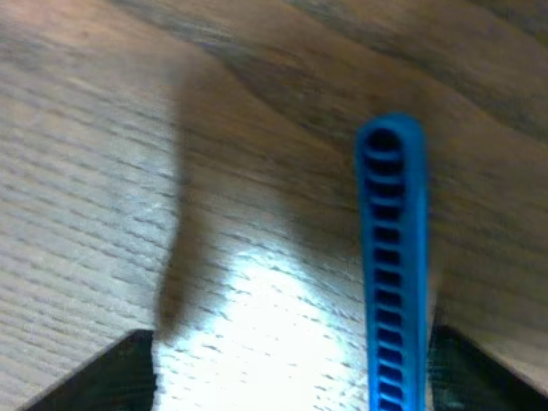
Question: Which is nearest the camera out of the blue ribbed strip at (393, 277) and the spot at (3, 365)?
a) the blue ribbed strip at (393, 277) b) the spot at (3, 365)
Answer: a

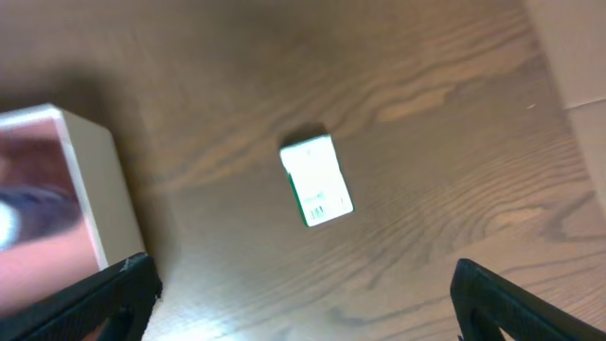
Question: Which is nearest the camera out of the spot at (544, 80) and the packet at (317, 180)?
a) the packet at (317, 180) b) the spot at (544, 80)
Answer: a

